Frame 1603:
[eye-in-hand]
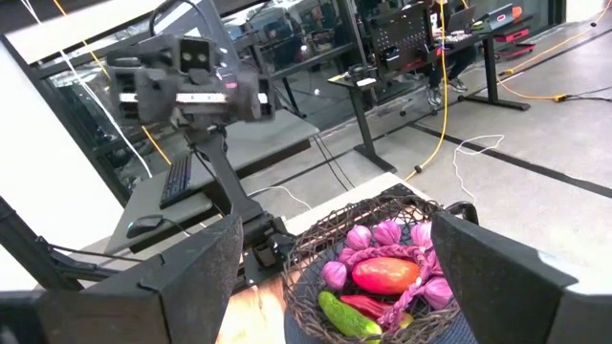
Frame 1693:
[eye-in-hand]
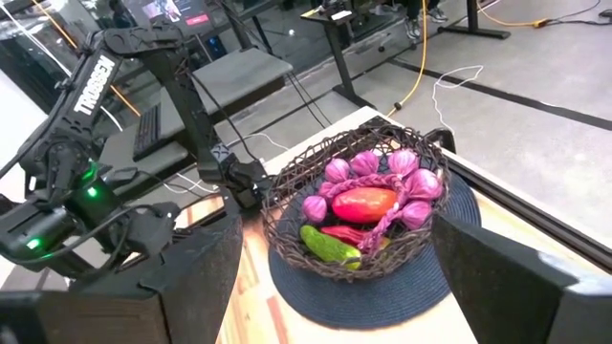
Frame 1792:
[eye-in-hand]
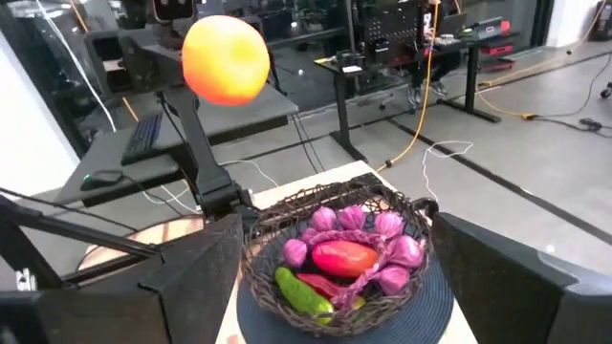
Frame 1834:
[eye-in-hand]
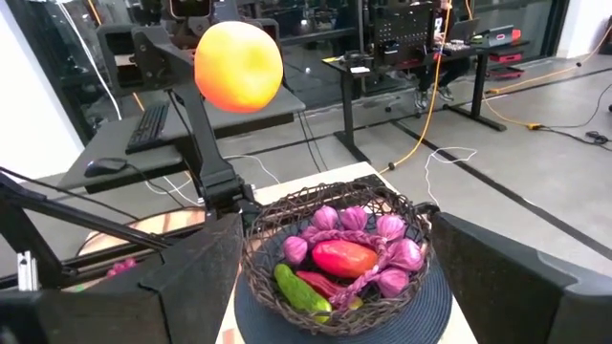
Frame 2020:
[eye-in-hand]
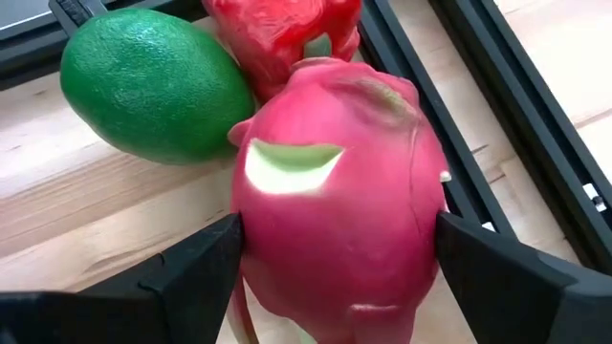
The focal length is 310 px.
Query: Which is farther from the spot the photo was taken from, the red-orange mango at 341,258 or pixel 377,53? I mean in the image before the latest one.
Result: pixel 377,53
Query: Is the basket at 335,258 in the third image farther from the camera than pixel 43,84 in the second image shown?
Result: No.
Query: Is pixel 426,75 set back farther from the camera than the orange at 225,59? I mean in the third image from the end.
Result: Yes.
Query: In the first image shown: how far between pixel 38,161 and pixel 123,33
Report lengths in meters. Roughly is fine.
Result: 1.5
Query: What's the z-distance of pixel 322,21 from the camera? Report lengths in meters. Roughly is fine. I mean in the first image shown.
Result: 3.6
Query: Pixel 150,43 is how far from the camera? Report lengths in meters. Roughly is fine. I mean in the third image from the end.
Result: 0.3
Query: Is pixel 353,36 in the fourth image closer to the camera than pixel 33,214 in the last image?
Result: No.
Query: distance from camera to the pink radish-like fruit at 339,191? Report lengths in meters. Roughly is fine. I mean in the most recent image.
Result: 0.1
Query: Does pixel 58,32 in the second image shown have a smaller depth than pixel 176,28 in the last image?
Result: No.
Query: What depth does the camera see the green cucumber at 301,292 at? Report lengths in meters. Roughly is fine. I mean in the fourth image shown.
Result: 0.5
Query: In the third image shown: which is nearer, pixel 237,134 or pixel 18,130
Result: pixel 237,134
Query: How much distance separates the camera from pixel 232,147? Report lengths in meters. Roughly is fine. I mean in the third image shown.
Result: 3.3
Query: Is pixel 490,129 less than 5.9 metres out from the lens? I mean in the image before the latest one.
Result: Yes.
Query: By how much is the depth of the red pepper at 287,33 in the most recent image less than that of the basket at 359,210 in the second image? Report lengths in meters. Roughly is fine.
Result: 0.4
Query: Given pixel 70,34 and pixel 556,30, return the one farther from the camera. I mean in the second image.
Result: pixel 70,34
